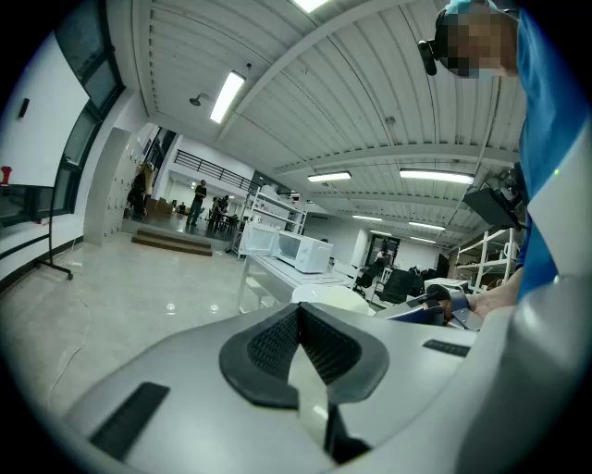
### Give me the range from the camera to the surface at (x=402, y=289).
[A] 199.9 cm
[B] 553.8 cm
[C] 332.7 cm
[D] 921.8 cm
A

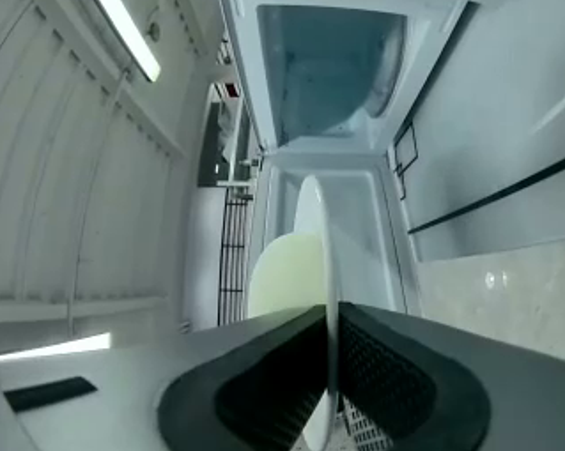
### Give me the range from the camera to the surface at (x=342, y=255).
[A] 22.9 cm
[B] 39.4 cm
B

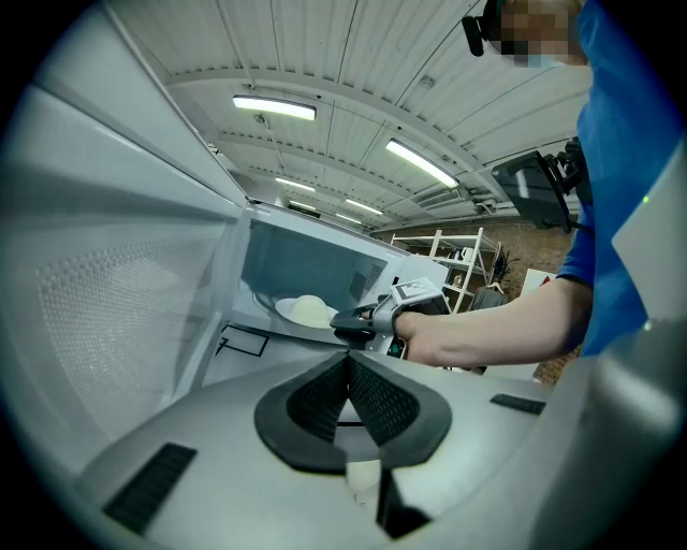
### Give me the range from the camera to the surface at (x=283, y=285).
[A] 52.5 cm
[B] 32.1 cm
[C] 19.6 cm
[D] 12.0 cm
A

